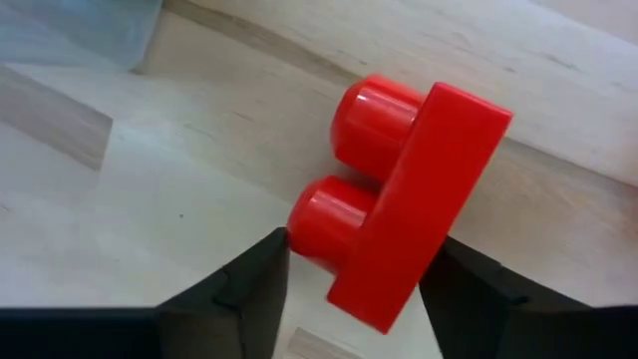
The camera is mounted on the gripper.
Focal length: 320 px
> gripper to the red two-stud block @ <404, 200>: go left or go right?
That's right.
